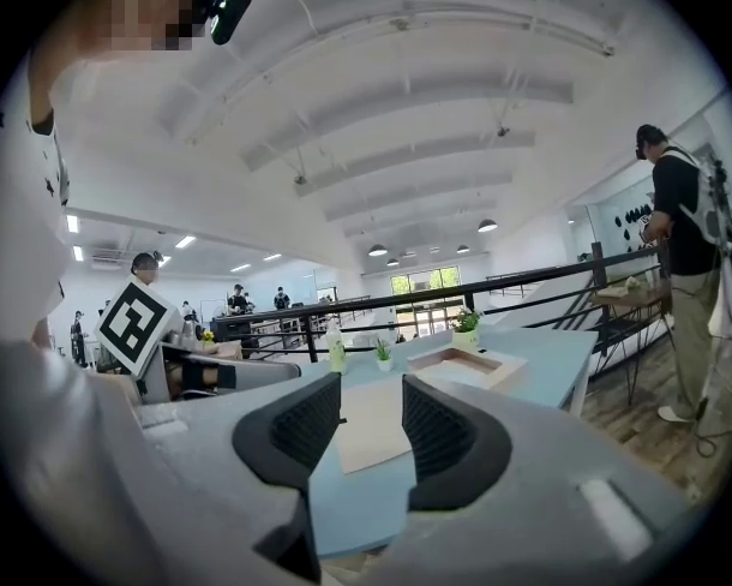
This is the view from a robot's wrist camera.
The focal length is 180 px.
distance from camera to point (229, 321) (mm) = 2222
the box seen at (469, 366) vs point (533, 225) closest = box seen at (469, 366)
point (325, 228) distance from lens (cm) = 515
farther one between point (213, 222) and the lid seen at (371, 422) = point (213, 222)
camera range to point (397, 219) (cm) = 550
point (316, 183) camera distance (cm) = 359
